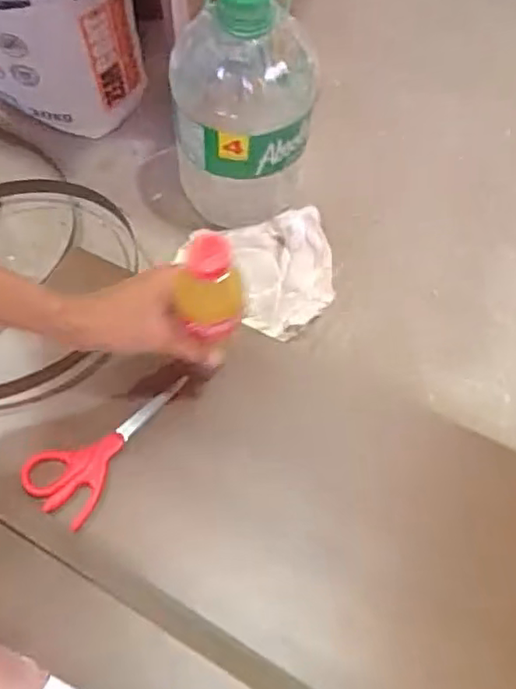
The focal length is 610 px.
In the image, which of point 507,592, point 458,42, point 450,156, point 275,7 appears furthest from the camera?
point 458,42

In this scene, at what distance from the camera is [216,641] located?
516mm

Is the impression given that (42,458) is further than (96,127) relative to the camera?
No

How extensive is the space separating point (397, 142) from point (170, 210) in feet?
1.021

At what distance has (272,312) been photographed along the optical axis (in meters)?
0.690

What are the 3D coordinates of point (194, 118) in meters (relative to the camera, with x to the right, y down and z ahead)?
(-0.060, -0.215, 0.553)

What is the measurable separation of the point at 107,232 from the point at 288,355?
0.285 m

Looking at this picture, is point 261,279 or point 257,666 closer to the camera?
point 257,666

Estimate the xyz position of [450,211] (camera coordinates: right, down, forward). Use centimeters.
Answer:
(24.1, -16.9, 75.1)

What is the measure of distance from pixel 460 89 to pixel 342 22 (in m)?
0.222

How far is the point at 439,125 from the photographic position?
0.802 m

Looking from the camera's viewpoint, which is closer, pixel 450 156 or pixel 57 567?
pixel 57 567

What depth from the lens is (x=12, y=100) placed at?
0.730 m

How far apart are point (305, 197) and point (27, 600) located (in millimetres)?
497

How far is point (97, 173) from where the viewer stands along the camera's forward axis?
30.39 inches

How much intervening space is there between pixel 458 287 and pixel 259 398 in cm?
28.3

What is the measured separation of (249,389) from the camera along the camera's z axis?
603 millimetres

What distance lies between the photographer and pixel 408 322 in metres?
0.698

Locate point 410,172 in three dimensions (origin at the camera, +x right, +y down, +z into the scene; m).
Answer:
(0.197, -0.224, 0.766)

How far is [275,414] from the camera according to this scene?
23.57 inches

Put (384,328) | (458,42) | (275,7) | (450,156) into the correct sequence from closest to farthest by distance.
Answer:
(275,7) < (384,328) < (450,156) < (458,42)

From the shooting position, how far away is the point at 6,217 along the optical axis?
0.737m

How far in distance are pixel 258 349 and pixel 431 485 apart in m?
0.202
